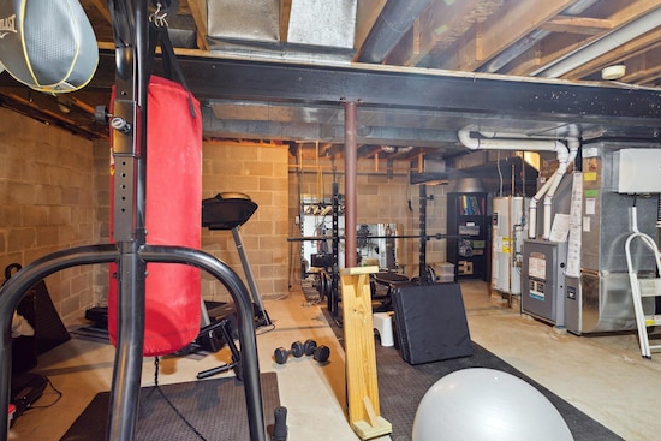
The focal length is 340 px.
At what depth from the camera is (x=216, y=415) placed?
2234mm

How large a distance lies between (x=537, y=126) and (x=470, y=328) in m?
2.24

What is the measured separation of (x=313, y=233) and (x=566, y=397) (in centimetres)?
446

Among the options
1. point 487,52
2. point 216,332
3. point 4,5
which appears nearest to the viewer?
point 4,5

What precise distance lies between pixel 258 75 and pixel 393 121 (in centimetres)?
153

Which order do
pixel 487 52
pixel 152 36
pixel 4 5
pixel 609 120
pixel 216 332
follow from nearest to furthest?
pixel 4 5 < pixel 152 36 < pixel 487 52 < pixel 609 120 < pixel 216 332

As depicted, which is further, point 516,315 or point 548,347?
point 516,315

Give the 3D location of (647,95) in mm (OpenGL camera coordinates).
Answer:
(2454, 967, -2596)

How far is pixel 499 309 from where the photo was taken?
4.58m

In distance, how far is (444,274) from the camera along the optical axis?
252 inches

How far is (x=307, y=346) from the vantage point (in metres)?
3.09

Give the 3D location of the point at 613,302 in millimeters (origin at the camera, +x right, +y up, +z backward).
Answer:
(2863, -826, -3396)

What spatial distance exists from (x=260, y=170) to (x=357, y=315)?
11.3 ft

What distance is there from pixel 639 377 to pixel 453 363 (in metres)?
1.39

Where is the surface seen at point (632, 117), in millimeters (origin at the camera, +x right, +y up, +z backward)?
(2329, 795, -2583)

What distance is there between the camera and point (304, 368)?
2.88 m

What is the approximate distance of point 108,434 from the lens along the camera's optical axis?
826mm

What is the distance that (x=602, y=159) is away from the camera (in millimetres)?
3418

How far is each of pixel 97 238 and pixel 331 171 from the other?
3.70 metres

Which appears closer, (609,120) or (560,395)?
(560,395)

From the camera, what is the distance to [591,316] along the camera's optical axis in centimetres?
343

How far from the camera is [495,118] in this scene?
10.2 ft

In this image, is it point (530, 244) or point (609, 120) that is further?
point (530, 244)
